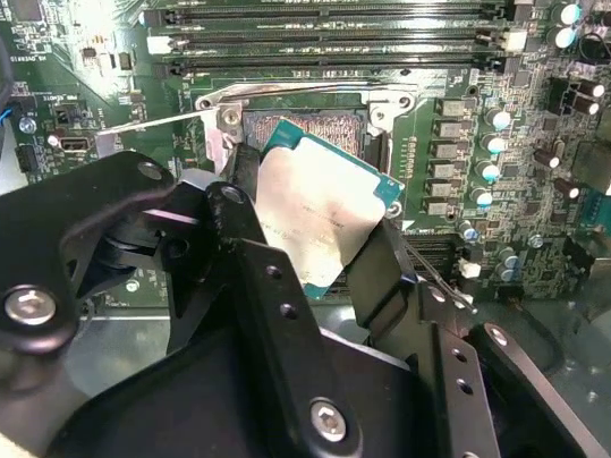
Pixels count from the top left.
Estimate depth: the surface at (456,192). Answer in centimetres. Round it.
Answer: 24 centimetres or so.
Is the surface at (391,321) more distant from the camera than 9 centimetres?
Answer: Yes.
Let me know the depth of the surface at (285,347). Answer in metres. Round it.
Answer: Close to 0.07 metres.
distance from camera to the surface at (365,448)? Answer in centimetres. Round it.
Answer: Estimated at 7 centimetres.
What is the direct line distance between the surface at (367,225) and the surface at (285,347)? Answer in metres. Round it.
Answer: Roughly 0.08 metres.
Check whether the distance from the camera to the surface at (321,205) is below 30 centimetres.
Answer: Yes.
